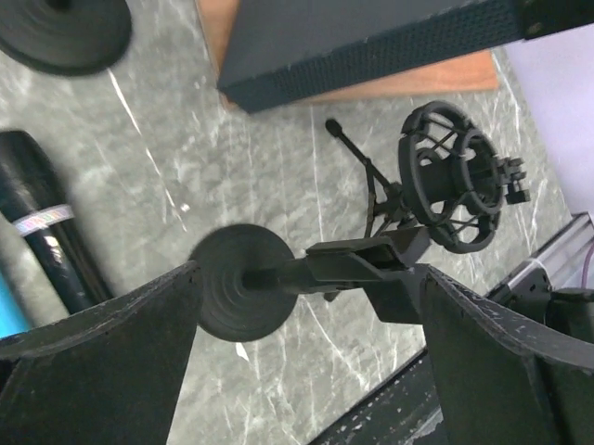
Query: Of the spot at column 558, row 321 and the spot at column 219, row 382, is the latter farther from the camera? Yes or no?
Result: No.
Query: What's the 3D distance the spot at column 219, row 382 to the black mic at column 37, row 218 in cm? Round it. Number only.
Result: 20
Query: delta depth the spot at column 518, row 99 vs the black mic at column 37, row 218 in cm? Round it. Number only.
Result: 34
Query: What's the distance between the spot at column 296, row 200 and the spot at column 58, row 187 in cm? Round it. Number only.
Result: 21
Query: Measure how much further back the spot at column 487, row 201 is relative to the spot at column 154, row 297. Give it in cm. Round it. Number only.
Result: 13
